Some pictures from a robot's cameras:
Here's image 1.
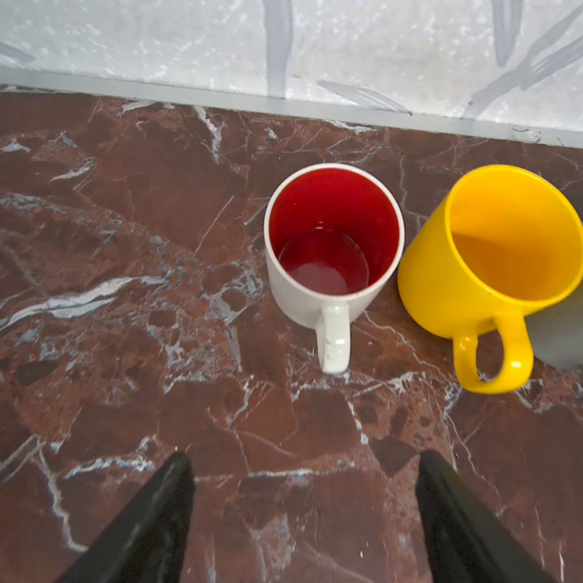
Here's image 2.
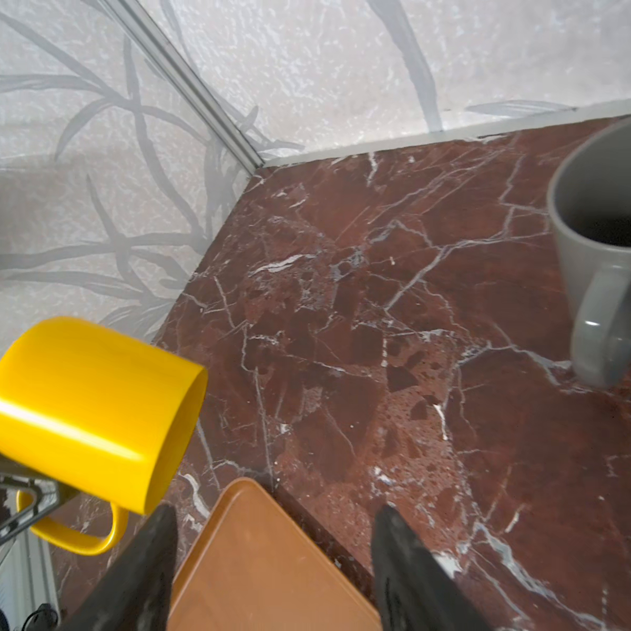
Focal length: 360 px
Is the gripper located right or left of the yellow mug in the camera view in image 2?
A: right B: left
A
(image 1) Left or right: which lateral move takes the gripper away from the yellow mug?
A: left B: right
A
